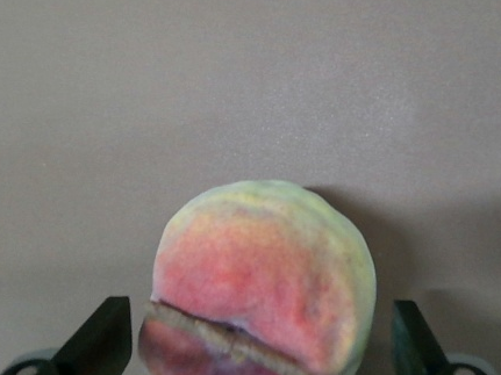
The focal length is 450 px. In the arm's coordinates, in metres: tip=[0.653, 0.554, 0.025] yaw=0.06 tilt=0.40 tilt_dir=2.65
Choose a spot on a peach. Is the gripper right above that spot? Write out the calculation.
Peach: at (253, 333)
Where the gripper would land: (265, 310)
Gap right in the picture ≈ 0.008 m, after correcting for the viewing angle (in raw pixels, the point is left of the landing spot)
Gap up in the picture ≈ 0.001 m
Picture right, in the arm's axes = (cos(yaw), sin(yaw)) = (cos(0.06), sin(0.06)) = (0.998, 0.060)
Picture up, in the arm's axes = (-sin(yaw), cos(yaw)) = (-0.060, 0.998)
Move = gap right × picture right + gap up × picture up = 0.008 × (0.998, 0.060) + 0.001 × (-0.060, 0.998) = (0.008, 0.001) m
Target = tip + move = (0.653, 0.554) + (0.008, 0.001) = (0.661, 0.555) m
Distance to move = √(0.008² + 0.001²) = 0.008 m
Lined up (within 0.02 m)? 0.008 < 0.02, so yes
